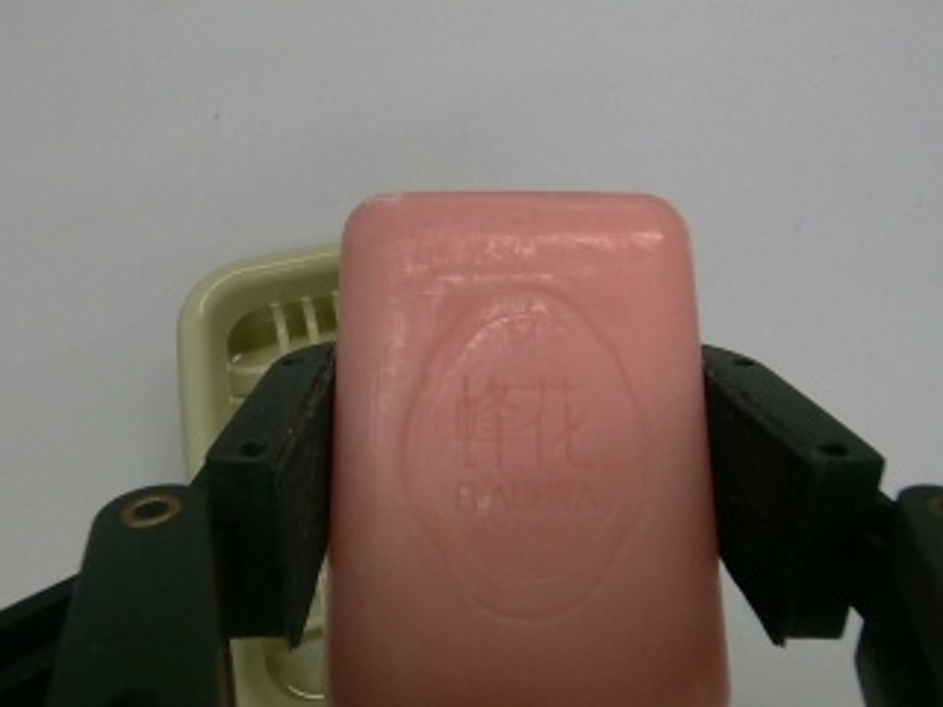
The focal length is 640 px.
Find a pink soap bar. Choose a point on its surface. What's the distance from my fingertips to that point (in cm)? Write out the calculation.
Where the fingertips would meet: pixel (496, 396), depth ≈ 11.4 cm
Pink soap bar: pixel (526, 572), depth ≈ 7.8 cm
Forward = object depth - fingertip depth = 7.8 - 11.4 = -3.6 cm
Right of the fingertips ≈ 0.1 cm
Down from the fingertips ≈ 1.9 cm
Straight-line distance = sqrt(forward^2 + right^2 + down^2) = sqrt((-3.6)^2 + 0.1^2 + 1.9^2) = 4.1 cm
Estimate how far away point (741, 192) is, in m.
0.23
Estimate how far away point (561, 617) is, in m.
0.08
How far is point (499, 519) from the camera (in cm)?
7.9
